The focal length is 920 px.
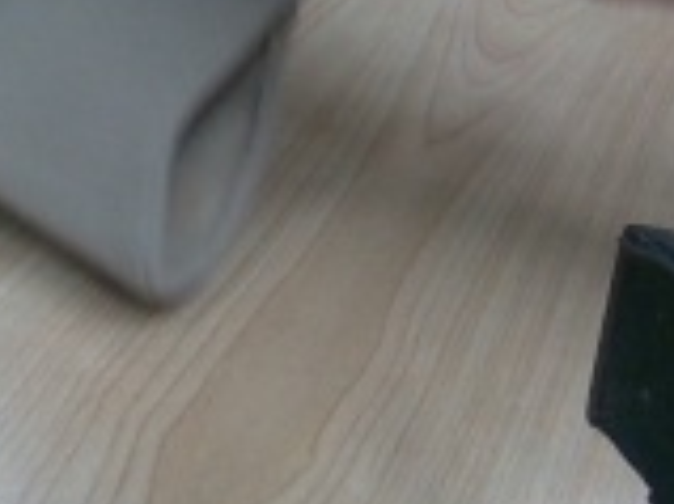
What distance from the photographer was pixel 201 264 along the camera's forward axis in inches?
6.84

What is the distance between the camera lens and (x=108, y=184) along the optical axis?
0.16 meters

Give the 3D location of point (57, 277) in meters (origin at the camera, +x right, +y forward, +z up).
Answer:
(-0.054, 0.171, -0.005)

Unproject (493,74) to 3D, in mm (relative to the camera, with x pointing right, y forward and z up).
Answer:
(39, 252, 47)

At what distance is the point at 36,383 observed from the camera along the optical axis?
0.498 ft

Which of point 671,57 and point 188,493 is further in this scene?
point 671,57

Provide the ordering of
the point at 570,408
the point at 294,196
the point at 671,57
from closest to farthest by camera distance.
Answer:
the point at 570,408
the point at 294,196
the point at 671,57

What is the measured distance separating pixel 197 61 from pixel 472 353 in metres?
0.07

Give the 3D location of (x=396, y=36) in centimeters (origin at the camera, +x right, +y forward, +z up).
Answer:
(1.5, 26.0, 5.9)

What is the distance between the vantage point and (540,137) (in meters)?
0.23

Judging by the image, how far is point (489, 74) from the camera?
0.25m

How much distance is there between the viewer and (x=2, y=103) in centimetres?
16.1

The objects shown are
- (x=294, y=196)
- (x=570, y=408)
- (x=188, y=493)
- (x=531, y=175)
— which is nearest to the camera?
(x=188, y=493)

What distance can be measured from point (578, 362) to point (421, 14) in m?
0.13

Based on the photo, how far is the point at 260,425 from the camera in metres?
0.15

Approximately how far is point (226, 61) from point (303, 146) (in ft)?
0.17

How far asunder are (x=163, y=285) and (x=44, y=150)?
33 mm

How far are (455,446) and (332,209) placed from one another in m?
0.06

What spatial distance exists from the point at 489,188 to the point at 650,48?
0.09m

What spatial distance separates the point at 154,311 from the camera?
6.67 inches

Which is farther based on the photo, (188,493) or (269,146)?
(269,146)

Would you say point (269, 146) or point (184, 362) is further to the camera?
point (269, 146)

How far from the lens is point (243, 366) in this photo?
16.4 cm
